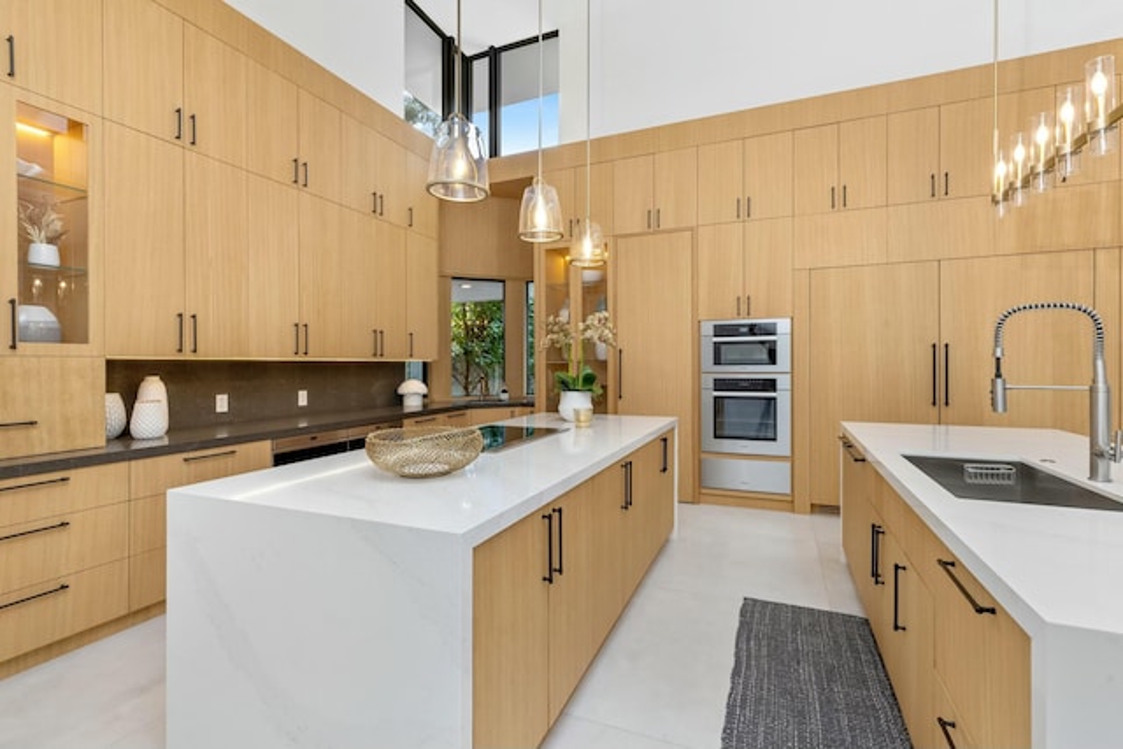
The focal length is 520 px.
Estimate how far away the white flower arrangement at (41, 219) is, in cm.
226.6
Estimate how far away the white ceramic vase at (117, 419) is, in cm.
262.7
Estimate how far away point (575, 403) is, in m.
2.996
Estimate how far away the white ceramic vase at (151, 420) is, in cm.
267.8
